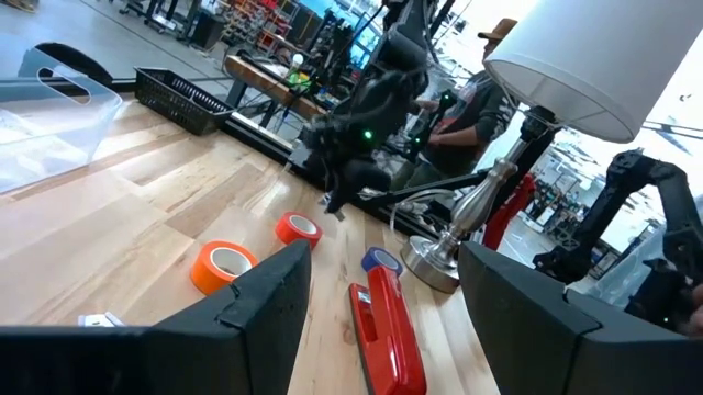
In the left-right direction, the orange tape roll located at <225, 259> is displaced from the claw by 5.6 in to the left.
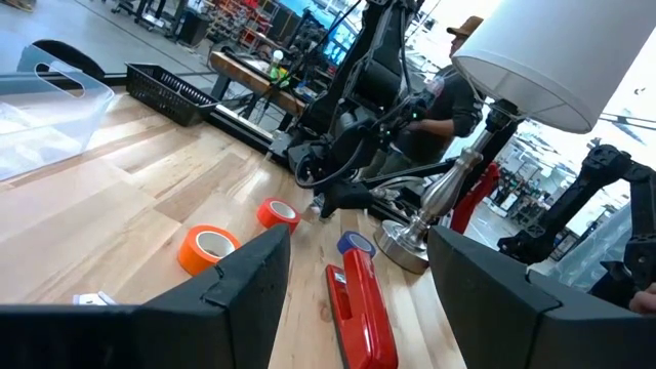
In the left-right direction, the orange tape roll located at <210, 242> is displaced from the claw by 5.6 in to the left.
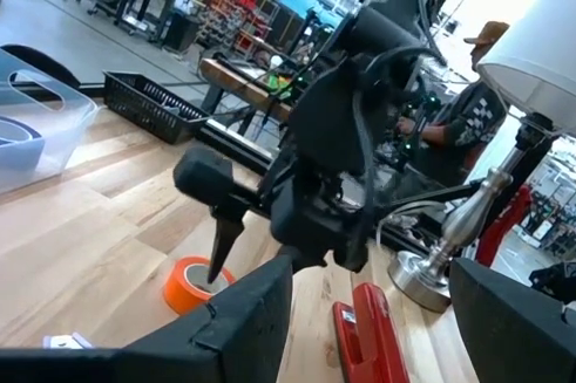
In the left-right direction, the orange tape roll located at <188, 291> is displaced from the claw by 5.6 in to the left.
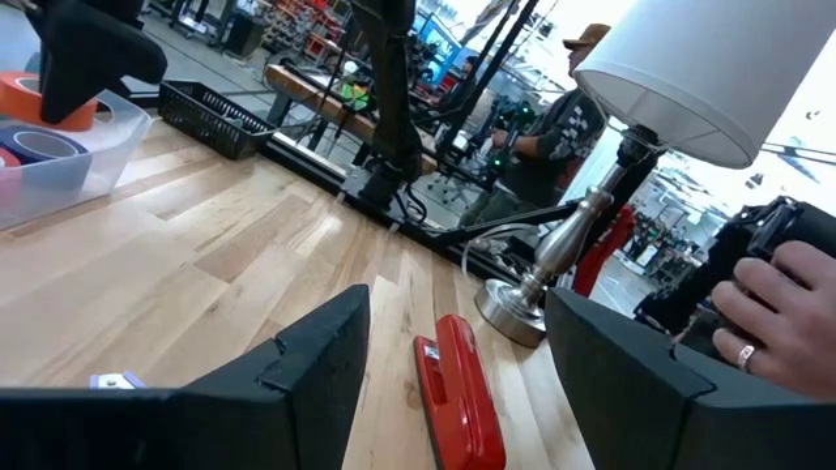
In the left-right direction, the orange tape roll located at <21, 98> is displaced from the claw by 12.7 in to the left.
